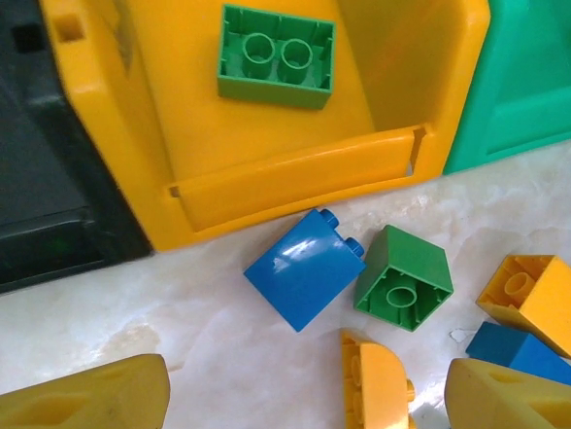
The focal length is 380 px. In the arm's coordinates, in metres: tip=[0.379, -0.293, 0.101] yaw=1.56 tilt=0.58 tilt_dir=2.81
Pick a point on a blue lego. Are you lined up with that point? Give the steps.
Blue lego: pixel (307, 268)
Where the gripper would land: (268, 326)
Gap right in the picture ≈ 0.011 m
Gap up in the picture ≈ 0.027 m
Picture right, in the arm's axes = (cos(yaw), sin(yaw)) = (cos(1.56), sin(1.56)) = (0.011, 1.000)
Picture up, in the arm's axes = (-sin(yaw), cos(yaw)) = (-1.000, 0.011)
Move = gap right * picture right + gap up * picture up = 0.011 * (0.011, 1.000) + 0.027 * (-1.000, 0.011) = (-0.027, 0.011) m
Goal = tip + move = (0.379, -0.293) + (-0.027, 0.011) = (0.352, -0.282) m
Length of the move = sqrt((-0.027)^2 + 0.011^2) = 0.029 m
Lined up (within 0.02 m)? 0.029 >= 0.02, so no
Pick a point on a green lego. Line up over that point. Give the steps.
Green lego: pixel (404, 282)
Where the gripper would land: (268, 326)
Gap right in the picture ≈ 0.056 m
Gap up in the picture ≈ 0.021 m
Picture right, in the arm's axes = (cos(yaw), sin(yaw)) = (cos(1.56), sin(1.56)) = (0.011, 1.000)
Picture up, in the arm's axes = (-sin(yaw), cos(yaw)) = (-1.000, 0.011)
Move = gap right * picture right + gap up * picture up = 0.056 * (0.011, 1.000) + 0.021 * (-1.000, 0.011) = (-0.020, 0.056) m
Goal = tip + move = (0.379, -0.293) + (-0.020, 0.056) = (0.359, -0.237) m
Length of the move = sqrt((-0.020)^2 + 0.056^2) = 0.059 m
Lined up before moving (within 0.02 m)? 0.059 >= 0.02, so no
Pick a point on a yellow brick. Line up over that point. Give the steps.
Yellow brick: pixel (534, 294)
Where the gripper would land: (268, 326)
Gap right in the picture ≈ 0.113 m
Gap up in the picture ≈ 0.016 m
Picture right, in the arm's axes = (cos(yaw), sin(yaw)) = (cos(1.56), sin(1.56)) = (0.011, 1.000)
Picture up, in the arm's axes = (-sin(yaw), cos(yaw)) = (-1.000, 0.011)
Move = gap right * picture right + gap up * picture up = 0.113 * (0.011, 1.000) + 0.016 * (-1.000, 0.011) = (-0.015, 0.113) m
Goal = tip + move = (0.379, -0.293) + (-0.015, 0.113) = (0.364, -0.180) m
Length of the move = sqrt((-0.015)^2 + 0.113^2) = 0.114 m
Lined up before moving (within 0.02 m)? 0.114 >= 0.02, so no
